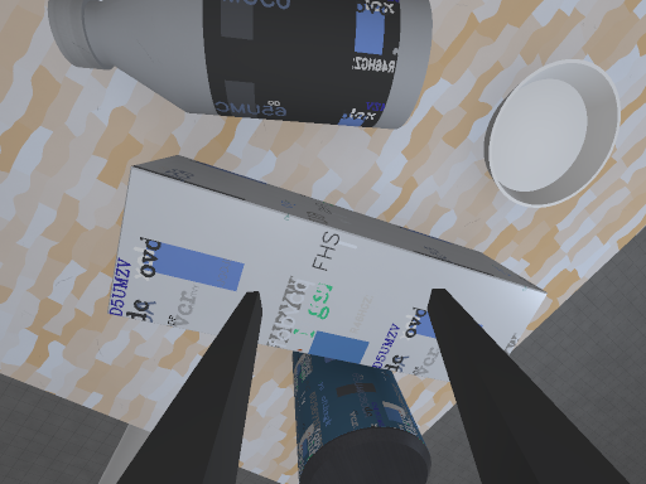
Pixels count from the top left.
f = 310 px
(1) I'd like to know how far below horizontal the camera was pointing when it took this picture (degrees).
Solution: 69
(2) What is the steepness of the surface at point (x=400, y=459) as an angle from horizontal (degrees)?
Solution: 0
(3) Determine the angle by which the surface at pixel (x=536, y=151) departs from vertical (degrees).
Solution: 90
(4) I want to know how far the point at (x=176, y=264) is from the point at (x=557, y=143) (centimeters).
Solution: 27.0
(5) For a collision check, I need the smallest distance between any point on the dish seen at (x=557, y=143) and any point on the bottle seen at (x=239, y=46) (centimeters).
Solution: 7.1
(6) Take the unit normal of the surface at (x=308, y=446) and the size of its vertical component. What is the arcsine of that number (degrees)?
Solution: 0
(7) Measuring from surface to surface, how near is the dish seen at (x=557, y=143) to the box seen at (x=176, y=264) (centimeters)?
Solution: 4.4
